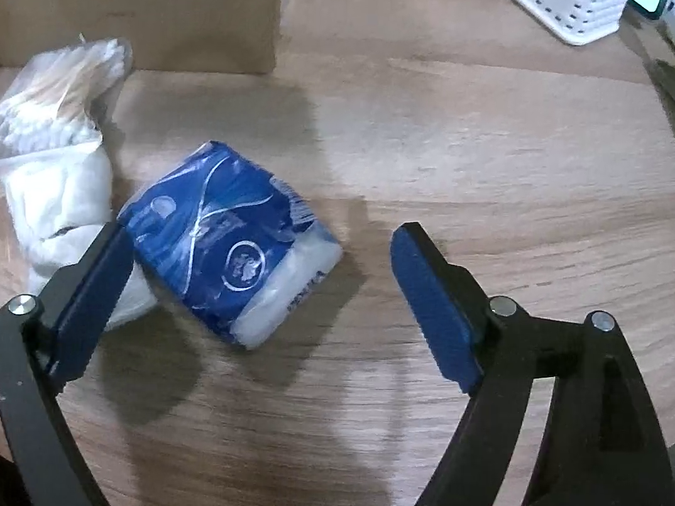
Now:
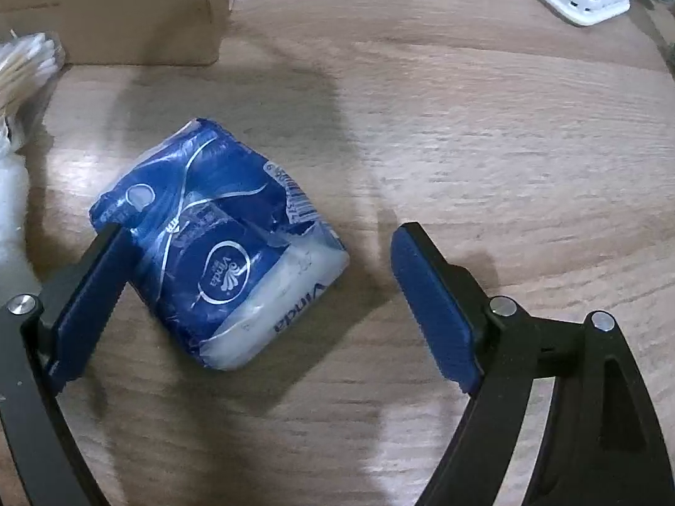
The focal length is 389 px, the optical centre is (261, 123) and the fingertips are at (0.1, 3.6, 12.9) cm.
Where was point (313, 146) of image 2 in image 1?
[362, 142]
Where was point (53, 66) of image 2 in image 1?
[121, 69]
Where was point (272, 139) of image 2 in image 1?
[327, 136]
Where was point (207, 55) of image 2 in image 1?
[265, 65]
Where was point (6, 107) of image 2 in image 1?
[83, 105]
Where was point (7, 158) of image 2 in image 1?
[95, 149]
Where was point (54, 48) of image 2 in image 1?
[125, 53]
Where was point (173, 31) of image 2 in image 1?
[236, 43]
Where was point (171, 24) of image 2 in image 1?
[235, 37]
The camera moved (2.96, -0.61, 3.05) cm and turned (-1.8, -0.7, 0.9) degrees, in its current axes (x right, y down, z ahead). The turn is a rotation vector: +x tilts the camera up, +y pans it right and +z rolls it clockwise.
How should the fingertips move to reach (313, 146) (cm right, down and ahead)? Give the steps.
Match in image 1: (362, 142)
Lens distortion: small
Corrected for the turn = (362, 142) rotated by (1.8, 0.7, -0.9) degrees = (367, 128)
Disparity in x = 367 - 313 = 54 px
Pixels from centre = 367 - 261 = 106 px
Depth = (focal length * move right - pixels from centre * move ahead) / disparity = (389 * 2.96 - 106 * 3.05) / 54 = (1151.44 - 323.3) / 54 = 828.14 / 54 = 15.3 cm
Right of the camera = (x - centre x) * depth / focal length = (313 - 261) * 15.3 / 389 = 2.0 cm
Down from the camera = (y - centre y) * depth / focal length = (146 - 123) * 15.3 / 389 = 0.9 cm
From the fingertips = (right, down, depth) - fingertips = (2.0, 0.9, 15.3) - (0.1, 3.6, 12.9) = (1.9, -2.7, 2.4) cm
Between the fingers? no
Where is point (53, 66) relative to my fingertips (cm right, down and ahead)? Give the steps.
Match in image 1: (121, 69)
Lens distortion: too large to triangulate
Depth by eye: about 17.8 cm
Right of the camera: about -10.7 cm
Down from the camera: about -2.9 cm
From the fingertips = (right, down, depth) - fingertips = (-10.7, -2.9, 17.8) - (0.1, 3.6, 12.9) = (-10.8, -6.5, 4.9) cm
Between the fingers? no
